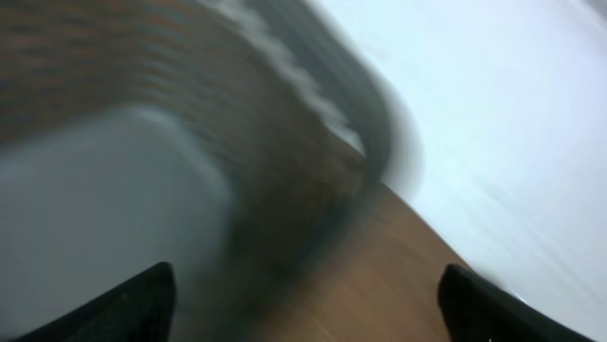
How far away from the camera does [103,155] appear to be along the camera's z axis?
14.09 inches

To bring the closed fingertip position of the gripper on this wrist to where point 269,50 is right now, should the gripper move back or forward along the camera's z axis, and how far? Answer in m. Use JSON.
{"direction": "forward", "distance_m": 0.188}

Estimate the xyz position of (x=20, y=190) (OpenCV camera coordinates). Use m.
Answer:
(-0.292, 0.019, 0.311)

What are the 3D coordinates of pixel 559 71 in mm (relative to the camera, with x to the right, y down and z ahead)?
(291, -115, 351)

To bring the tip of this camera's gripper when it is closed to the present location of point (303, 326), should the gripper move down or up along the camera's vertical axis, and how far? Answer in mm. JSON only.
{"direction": "down", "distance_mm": 172}

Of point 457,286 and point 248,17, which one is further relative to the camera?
point 248,17

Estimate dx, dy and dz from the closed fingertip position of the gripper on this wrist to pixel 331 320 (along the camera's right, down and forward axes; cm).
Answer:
(3.6, 17.4, 33.4)

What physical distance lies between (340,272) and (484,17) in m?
0.386

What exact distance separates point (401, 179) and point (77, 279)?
0.496 m

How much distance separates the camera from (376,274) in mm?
493

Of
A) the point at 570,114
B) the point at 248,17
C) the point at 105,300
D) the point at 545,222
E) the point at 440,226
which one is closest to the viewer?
the point at 105,300

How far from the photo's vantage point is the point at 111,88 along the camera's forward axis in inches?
13.25

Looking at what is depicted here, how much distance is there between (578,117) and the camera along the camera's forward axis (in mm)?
364

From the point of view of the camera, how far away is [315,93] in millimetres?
278

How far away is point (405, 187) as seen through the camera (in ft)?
1.901

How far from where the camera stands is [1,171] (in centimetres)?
30.9

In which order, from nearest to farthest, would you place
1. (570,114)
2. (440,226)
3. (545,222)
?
(570,114)
(545,222)
(440,226)

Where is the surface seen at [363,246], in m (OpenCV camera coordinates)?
(0.094, 0.123, 0.505)

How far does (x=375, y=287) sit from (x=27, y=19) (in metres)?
0.501

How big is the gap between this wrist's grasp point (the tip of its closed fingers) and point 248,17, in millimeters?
255

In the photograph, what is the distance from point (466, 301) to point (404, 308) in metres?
0.463

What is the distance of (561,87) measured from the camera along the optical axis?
0.358 meters

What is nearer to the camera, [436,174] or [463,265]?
[436,174]

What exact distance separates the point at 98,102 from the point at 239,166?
16.9 centimetres

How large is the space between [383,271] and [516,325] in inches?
18.40

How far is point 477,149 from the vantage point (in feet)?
1.499

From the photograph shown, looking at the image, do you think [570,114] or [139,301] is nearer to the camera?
[139,301]
